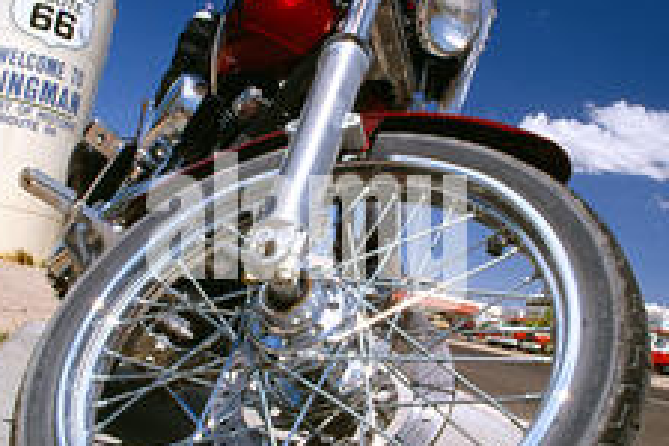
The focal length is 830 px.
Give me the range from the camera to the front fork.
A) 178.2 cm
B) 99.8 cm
B
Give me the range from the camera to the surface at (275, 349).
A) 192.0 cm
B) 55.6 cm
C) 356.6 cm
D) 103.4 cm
D
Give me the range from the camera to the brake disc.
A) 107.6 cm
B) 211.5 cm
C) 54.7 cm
A
